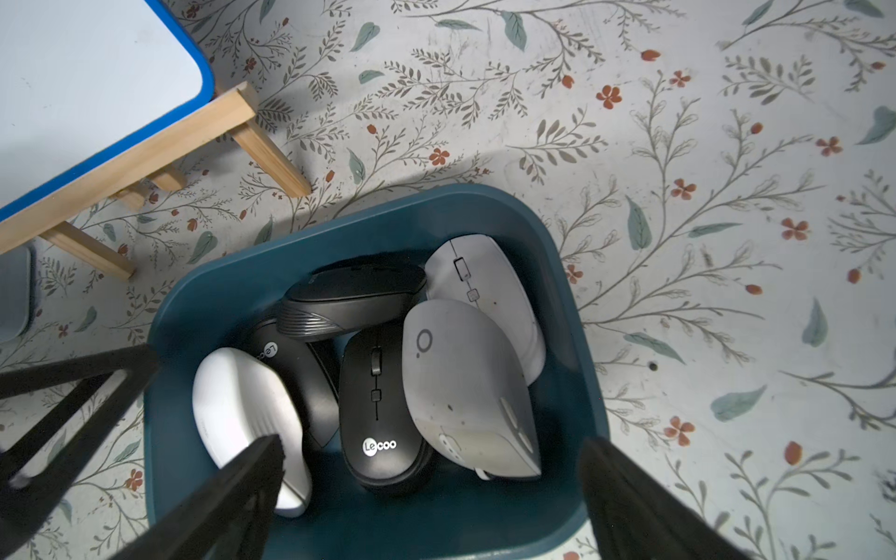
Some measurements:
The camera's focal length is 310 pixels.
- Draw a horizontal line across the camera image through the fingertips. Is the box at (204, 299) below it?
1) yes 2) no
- 2
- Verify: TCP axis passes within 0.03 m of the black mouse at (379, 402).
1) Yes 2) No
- 2
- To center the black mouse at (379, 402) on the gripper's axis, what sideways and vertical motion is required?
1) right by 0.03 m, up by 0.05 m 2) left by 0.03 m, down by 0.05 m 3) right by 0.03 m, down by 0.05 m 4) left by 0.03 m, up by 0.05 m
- 2
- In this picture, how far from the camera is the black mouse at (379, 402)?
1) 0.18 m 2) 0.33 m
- 1
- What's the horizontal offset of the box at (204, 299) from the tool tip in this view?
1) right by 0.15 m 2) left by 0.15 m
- 2
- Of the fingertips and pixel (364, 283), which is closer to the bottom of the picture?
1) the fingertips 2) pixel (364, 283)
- 1
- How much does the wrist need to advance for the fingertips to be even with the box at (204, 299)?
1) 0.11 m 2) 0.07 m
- 1
